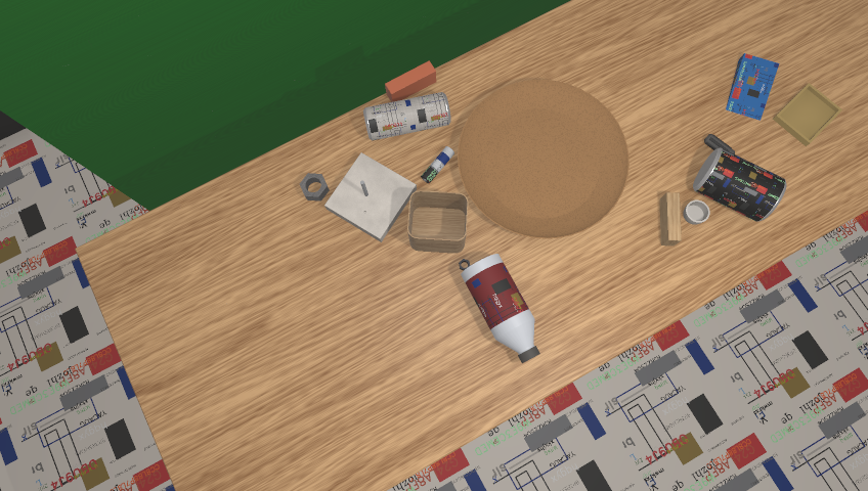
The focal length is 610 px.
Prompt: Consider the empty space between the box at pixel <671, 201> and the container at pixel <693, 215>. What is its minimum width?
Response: 1.5 cm

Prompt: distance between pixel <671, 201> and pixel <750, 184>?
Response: 11.0 cm

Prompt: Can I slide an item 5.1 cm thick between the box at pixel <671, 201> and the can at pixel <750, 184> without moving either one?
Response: no

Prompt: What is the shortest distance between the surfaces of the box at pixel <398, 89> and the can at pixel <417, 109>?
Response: 1.2 cm

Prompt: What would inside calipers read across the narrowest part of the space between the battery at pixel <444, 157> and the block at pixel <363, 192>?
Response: 1.6 cm

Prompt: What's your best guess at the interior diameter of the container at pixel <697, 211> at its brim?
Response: 3.2 cm

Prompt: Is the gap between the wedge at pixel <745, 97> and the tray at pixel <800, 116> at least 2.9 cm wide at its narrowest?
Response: no

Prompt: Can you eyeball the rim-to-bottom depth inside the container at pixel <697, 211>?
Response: 1.4 cm

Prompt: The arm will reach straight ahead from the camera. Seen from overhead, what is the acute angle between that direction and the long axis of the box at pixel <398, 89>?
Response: 62°

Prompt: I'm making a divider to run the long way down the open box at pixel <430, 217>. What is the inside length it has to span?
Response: 8.3 cm

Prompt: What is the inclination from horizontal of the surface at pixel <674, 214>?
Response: 0°

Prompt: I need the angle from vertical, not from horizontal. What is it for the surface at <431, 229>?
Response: 90°

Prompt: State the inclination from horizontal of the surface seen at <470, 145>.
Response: 29°

